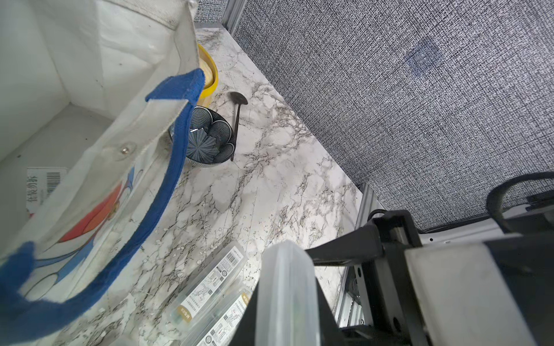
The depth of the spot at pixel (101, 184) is 10.2 cm.
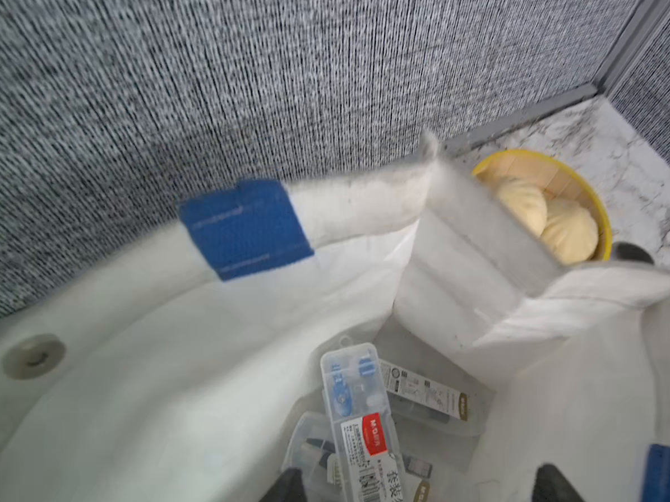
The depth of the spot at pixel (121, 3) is 25.4 cm.
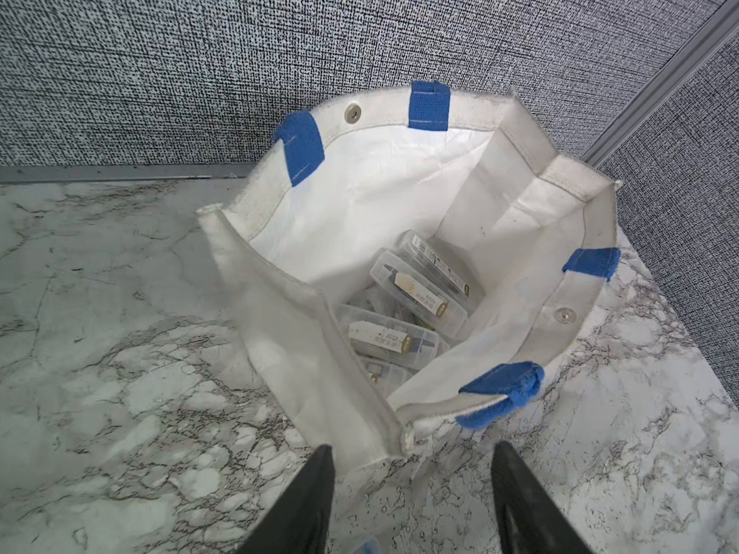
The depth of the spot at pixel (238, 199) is 17.1 cm.
